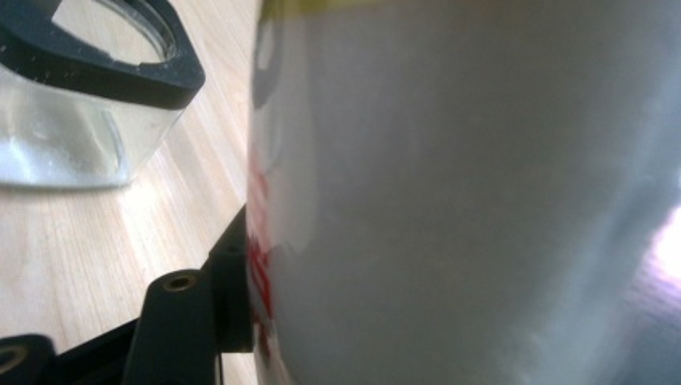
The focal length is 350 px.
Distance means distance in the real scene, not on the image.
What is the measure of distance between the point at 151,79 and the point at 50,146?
0.082m

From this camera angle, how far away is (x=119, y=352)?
63 mm

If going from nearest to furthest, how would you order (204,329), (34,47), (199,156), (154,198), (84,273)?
(204,329) < (34,47) < (84,273) < (154,198) < (199,156)

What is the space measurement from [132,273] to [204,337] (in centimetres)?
13.5

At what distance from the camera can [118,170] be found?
0.617 ft

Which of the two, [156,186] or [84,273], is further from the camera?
[156,186]

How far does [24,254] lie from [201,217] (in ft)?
0.275

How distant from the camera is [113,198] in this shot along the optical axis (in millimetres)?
179

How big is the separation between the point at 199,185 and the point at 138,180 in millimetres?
37

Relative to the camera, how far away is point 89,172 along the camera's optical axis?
0.579 feet

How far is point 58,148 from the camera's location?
0.563ft

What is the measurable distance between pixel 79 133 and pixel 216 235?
89 mm

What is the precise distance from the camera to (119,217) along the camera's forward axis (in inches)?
6.91

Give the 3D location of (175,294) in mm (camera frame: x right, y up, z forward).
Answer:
(-31, -19, 66)

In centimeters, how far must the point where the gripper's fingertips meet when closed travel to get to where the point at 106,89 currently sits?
10.6

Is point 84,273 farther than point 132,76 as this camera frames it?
Yes

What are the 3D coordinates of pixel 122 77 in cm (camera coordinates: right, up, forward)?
(-7.9, 4.2, 12.7)

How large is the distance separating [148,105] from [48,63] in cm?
3.5

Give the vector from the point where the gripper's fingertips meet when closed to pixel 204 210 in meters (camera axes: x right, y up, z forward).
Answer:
(-0.092, -0.005, 0.103)

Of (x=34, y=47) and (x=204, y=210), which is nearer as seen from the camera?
(x=34, y=47)

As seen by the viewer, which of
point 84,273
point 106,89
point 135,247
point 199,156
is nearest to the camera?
point 106,89

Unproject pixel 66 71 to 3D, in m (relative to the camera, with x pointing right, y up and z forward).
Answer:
(-0.092, 0.041, 0.116)

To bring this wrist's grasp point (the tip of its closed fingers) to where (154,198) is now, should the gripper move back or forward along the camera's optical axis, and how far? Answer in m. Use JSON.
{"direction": "forward", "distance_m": 0.084}

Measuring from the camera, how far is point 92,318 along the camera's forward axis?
0.145 m

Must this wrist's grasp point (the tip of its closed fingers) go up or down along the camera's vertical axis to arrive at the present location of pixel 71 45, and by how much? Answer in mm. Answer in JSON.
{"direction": "up", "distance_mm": 55}

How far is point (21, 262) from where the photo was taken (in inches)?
5.45

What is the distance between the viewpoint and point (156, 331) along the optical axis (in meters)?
0.056
